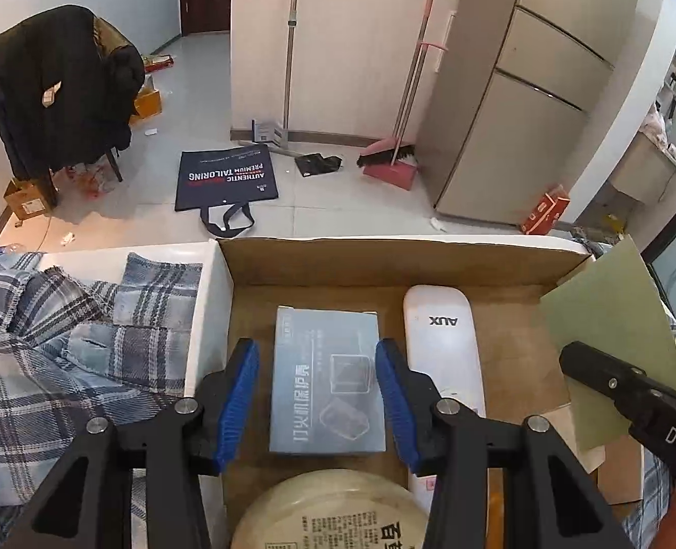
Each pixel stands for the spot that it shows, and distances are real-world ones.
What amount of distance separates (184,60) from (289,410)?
3.15 m

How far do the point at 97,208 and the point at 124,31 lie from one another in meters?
1.97

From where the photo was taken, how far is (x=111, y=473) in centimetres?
4.6

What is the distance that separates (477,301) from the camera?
177 millimetres

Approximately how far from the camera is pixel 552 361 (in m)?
0.17

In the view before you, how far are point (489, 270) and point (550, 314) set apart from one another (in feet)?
0.15

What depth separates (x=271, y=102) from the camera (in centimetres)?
128.0

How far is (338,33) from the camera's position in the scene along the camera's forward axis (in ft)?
3.34

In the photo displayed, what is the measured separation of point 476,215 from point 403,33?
2.863ft

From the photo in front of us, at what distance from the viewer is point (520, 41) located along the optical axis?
656 mm

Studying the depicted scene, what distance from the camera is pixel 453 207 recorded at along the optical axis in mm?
1287

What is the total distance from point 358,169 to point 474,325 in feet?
4.45

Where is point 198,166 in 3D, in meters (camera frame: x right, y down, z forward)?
(-0.630, -0.490, 1.271)

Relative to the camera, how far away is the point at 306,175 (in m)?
1.35

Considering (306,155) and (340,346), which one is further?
(306,155)

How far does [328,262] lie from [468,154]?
1127 millimetres

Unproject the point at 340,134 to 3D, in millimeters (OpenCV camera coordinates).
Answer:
(21, -691, 1451)

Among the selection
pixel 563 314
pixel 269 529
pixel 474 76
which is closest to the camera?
pixel 269 529

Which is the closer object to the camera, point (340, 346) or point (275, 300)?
point (340, 346)

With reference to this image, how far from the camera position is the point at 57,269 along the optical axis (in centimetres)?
13.6

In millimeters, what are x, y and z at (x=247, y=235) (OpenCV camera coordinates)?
(-330, -143, 1115)

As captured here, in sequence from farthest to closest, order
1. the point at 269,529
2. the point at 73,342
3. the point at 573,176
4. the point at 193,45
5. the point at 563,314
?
1. the point at 193,45
2. the point at 573,176
3. the point at 563,314
4. the point at 73,342
5. the point at 269,529

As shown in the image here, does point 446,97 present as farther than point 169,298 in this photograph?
Yes
